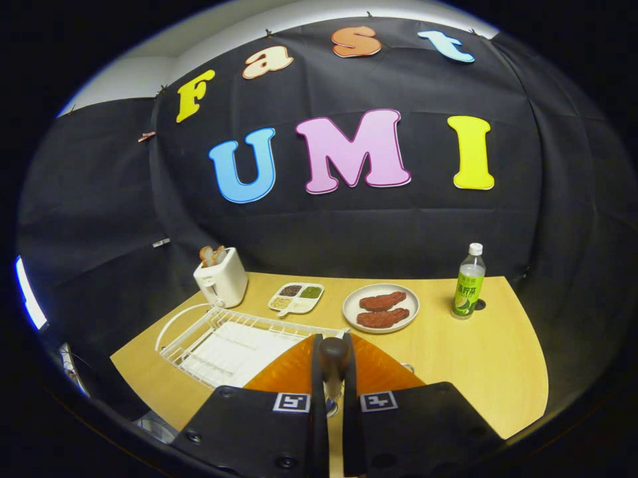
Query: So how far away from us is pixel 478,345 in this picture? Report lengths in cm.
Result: roughly 30.1 cm
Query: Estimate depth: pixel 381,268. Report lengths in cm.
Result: roughly 72.0 cm
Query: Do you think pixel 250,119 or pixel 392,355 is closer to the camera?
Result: pixel 392,355
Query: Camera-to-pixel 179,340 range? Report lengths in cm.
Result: roughly 42.6 cm
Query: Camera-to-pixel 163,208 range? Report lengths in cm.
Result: roughly 89.1 cm
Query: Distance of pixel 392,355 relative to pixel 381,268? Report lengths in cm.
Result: roughly 39.9 cm
